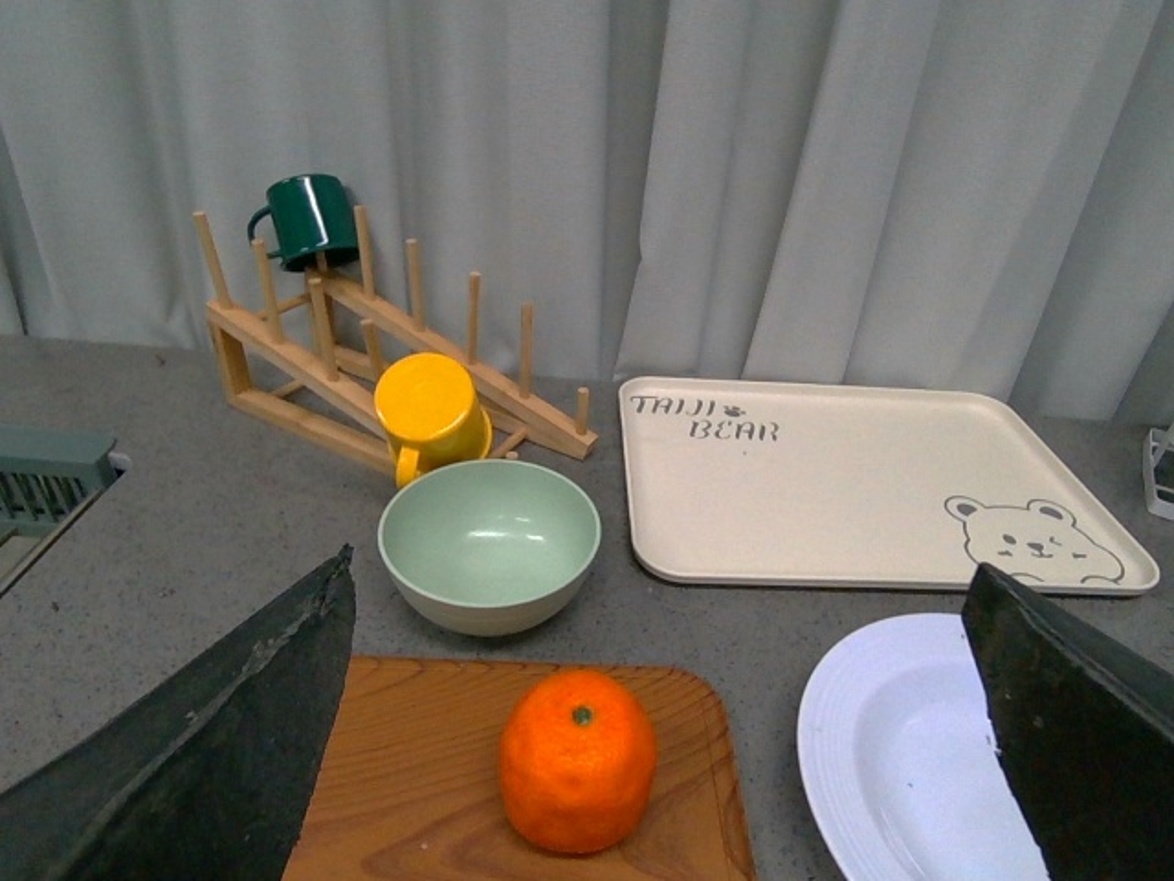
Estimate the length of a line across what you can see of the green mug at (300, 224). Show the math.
Actual size ≈ 7.9 cm
Opposite edges: (294, 177), (307, 266)
Apparent size = √((307 - 294)² + (266 - 177)²) = 90 px
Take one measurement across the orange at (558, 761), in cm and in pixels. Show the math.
Actual size ≈ 7.0 cm
Opposite edges: (499, 761), (655, 761)
Apparent size = 655 - 499 = 156 px
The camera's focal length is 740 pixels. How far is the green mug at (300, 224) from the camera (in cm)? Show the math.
Distance = focal length × actual size / apparent size = 740 × 7.9 / 90 = 65.0 cm
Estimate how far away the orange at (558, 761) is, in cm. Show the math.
Distance = focal length × actual size / apparent size = 740 × 7.0 / 156 = 33.2 cm
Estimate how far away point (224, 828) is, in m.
0.071
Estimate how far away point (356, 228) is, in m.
0.647
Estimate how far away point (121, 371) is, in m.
0.723
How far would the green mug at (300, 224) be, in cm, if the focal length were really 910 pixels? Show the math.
Distance = focal length × actual size / apparent size = 910 × 7.9 / 90 = 79.9 cm
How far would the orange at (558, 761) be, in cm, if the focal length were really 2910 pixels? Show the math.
Distance = focal length × actual size / apparent size = 2910 × 7.0 / 156 = 130.6 cm
